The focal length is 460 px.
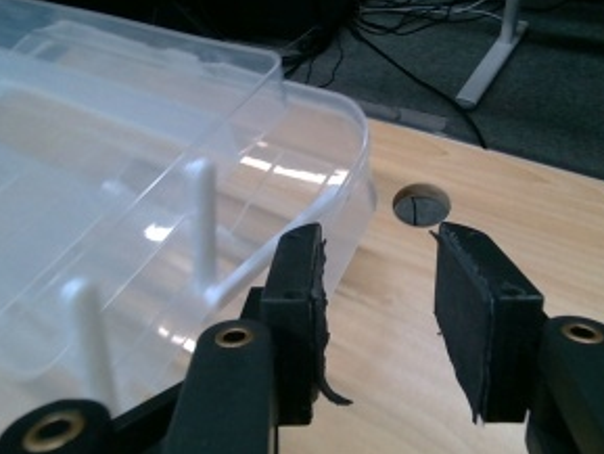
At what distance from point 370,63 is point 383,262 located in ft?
4.683

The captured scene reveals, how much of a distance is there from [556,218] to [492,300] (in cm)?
33.6

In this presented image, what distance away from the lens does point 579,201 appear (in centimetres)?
35.9

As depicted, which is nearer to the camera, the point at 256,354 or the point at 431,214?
the point at 256,354

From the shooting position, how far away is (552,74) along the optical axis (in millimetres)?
1423

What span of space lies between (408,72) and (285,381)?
5.343 ft

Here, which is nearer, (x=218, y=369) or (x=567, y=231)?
(x=218, y=369)

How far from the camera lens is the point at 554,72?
4.693 ft

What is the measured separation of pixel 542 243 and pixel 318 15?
1475 millimetres

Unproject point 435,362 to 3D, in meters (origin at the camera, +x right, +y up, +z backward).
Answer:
(0.092, -0.093, -0.303)

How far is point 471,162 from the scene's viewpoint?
40.7 centimetres

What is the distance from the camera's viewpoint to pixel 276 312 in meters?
0.074

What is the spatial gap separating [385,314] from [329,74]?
144.1 centimetres

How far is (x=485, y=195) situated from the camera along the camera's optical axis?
381 millimetres

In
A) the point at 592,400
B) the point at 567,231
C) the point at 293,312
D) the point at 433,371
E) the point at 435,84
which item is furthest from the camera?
the point at 435,84

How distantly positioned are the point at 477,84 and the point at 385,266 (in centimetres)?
127.3

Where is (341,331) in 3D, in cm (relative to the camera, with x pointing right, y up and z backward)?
(3.0, -7.6, -33.0)

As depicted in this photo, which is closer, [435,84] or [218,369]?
[218,369]

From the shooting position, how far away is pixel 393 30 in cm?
173.5

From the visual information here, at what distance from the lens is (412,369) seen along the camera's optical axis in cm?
30.3

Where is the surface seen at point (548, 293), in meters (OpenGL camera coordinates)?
(0.181, -0.049, -0.317)

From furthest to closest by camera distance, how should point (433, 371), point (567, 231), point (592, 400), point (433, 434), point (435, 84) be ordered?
point (435, 84)
point (567, 231)
point (433, 371)
point (433, 434)
point (592, 400)

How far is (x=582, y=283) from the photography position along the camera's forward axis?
1.037 ft
